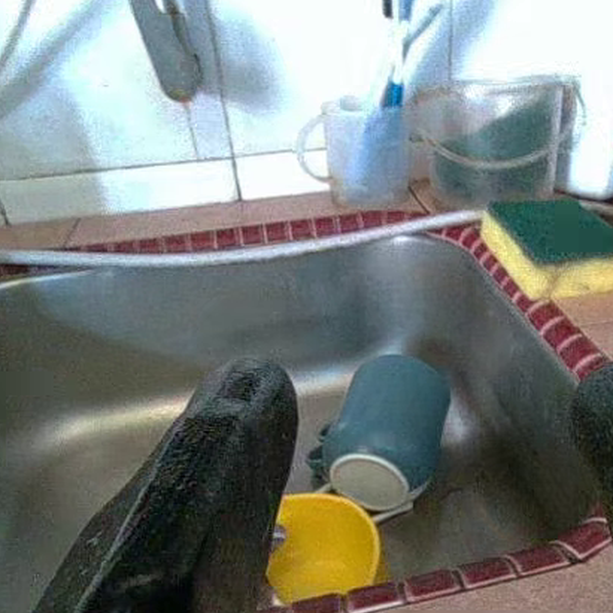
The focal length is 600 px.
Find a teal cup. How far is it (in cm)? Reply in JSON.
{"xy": [390, 433], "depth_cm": 40.5}
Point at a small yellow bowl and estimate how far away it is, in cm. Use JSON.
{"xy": [322, 545], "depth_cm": 36.3}
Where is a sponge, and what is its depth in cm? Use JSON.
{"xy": [558, 242], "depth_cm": 36.9}
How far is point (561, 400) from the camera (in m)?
0.33
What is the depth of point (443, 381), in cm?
45.4
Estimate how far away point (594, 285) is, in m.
0.36
